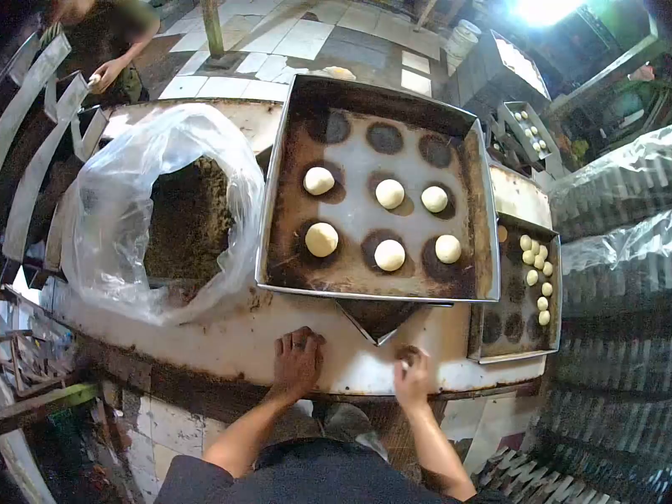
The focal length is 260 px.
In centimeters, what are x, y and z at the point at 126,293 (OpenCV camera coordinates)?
(-30.8, 5.6, 28.3)

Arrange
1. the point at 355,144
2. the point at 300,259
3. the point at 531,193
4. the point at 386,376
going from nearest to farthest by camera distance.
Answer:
the point at 300,259
the point at 355,144
the point at 386,376
the point at 531,193

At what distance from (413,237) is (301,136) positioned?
291mm

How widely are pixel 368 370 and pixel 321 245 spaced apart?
0.34 metres

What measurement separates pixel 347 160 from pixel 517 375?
2.642 ft

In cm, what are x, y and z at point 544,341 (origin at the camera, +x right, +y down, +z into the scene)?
(71.6, 29.6, 63.3)

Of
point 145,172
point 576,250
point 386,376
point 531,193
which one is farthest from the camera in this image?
point 576,250

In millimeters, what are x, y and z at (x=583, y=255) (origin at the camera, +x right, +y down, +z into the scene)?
(1801, -7, 1226)

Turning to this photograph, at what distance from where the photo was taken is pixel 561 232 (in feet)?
5.07

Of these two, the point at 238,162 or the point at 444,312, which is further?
the point at 444,312

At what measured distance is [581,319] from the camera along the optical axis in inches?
50.79

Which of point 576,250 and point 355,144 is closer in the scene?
point 355,144

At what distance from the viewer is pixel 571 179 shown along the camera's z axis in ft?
4.68

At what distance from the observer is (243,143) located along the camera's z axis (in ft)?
0.96

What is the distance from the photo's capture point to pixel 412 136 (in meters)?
0.51

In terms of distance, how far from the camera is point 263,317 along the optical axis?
0.54 m

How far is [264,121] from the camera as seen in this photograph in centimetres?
62.5

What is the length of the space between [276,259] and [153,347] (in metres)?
0.41

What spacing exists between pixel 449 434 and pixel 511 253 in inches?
60.69

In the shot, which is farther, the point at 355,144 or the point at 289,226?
the point at 355,144

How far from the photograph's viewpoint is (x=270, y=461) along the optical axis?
1.612ft

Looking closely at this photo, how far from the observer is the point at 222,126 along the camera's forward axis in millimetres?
269

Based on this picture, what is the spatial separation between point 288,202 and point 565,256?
204.1cm
